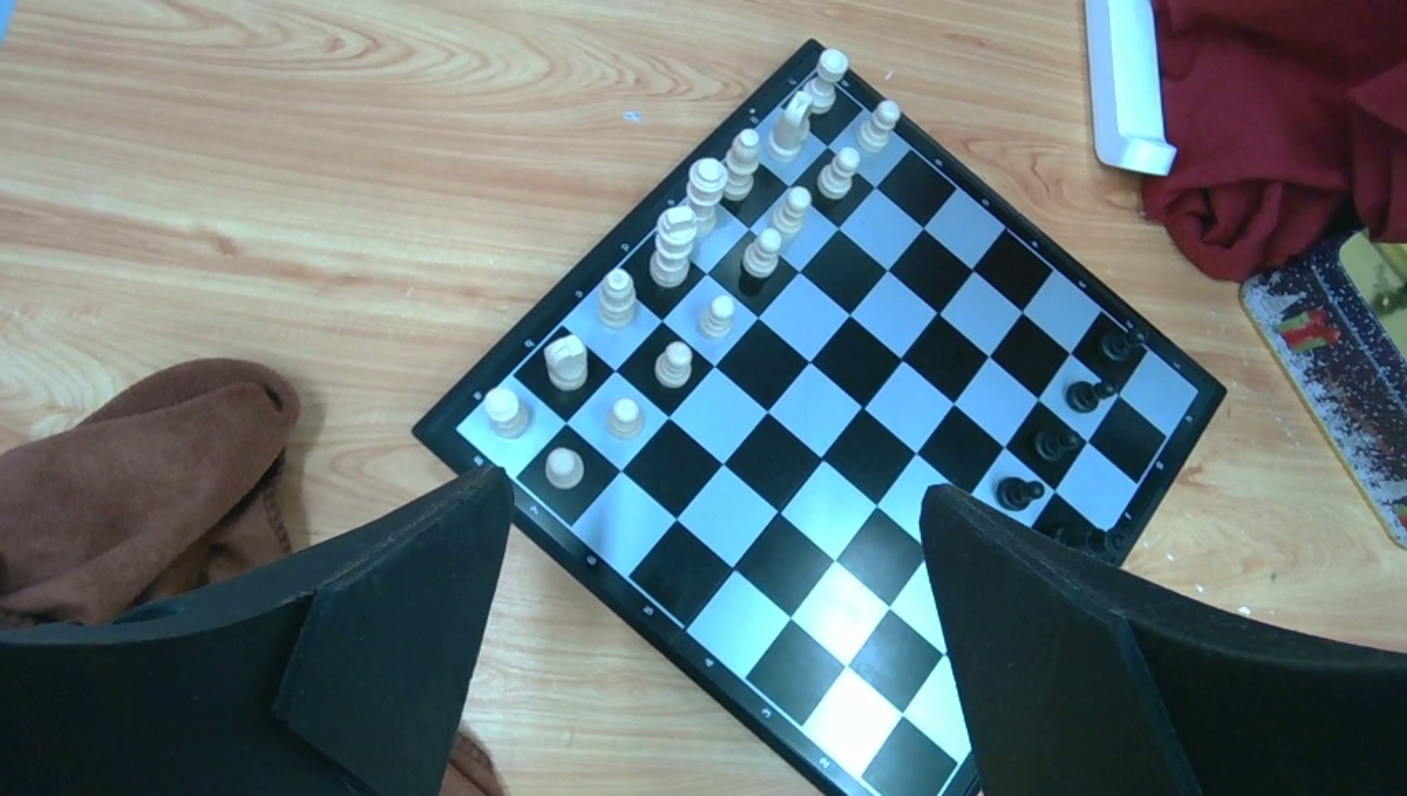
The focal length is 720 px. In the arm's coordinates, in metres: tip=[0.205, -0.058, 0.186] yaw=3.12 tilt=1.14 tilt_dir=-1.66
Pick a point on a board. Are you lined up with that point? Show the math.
Board: at (832, 423)
Where the gripper would land if it went straight down: (658, 545)
Error right in the picture: about 0.077 m
Error up in the picture: about 0.058 m
Picture right, in the arm's axes = (cos(yaw), sin(yaw)) = (cos(3.12), sin(3.12)) = (-1.000, 0.022)
Picture up, in the arm's axes = (-sin(yaw), cos(yaw)) = (-0.022, -1.000)
Move = error right * picture right + error up * picture up = 0.077 * (-1.000, 0.022) + 0.058 * (-0.022, -1.000) = (-0.078, -0.056) m
Goal = tip + move = (0.205, -0.058) + (-0.078, -0.056) = (0.127, -0.114) m
Distance to move = sqrt((-0.078)^2 + (-0.056)^2) = 0.096 m
Lined up (within 0.02 m)? 0.096 >= 0.02, so no
